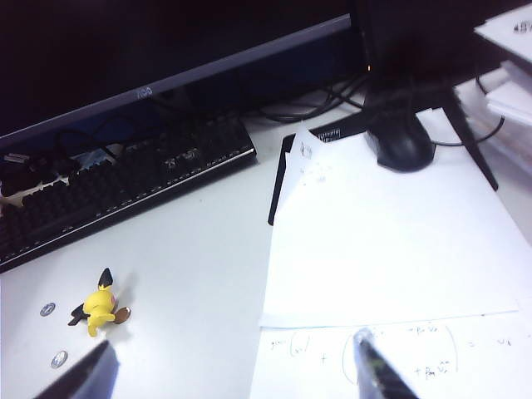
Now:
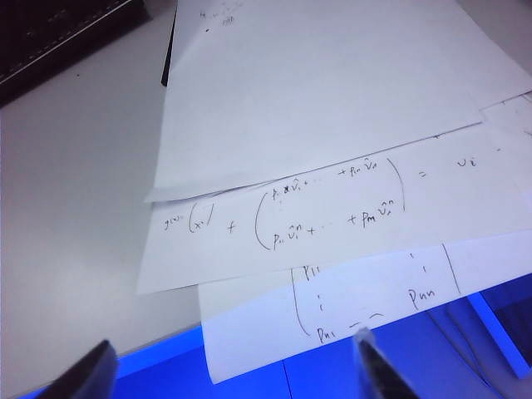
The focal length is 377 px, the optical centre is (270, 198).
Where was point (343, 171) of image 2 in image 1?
[411, 329]
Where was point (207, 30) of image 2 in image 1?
[304, 184]
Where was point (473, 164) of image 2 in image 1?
[509, 344]
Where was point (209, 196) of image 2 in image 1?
[306, 328]
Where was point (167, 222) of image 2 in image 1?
[273, 343]
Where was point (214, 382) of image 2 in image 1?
out of view
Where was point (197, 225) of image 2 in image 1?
[296, 351]
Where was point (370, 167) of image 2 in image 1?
[432, 330]
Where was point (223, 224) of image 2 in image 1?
[317, 354]
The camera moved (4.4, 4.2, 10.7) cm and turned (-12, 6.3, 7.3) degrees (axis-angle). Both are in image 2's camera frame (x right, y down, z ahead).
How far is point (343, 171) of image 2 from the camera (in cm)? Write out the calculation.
In image 1: (411, 329)
Lens distortion: small
With the camera's turn undone = (411, 329) rotated by (12, -6.3, -7.3) degrees = (370, 228)
Disparity in y = 228 - 171 = 57 px
Pixels from centre = 228 - 198 = 30 px
Depth = (focal length * move down - pixels from centre * move ahead) / disparity = (377 * 4.2 - 30 * 10.7) / 57 = (1583.4 - 321) / 57 = 1262.4 / 57 = 22.1 cm
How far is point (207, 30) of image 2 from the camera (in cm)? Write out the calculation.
In image 1: (304, 184)
Lens distortion: small
With the camera's turn undone = (304, 184) rotated by (12, -6.3, -7.3) degrees = (256, 102)
Disparity in y = 102 - 30 = 72 px
Pixels from centre = 102 - 198 = -96 px
Depth = (focal length * move down - pixels from centre * move ahead) / disparity = (377 * 4.2 - (-96) * 10.7) / 72 = (1583.4 - (-1027.2)) / 72 = 2610.6 / 72 = 36.3 cm
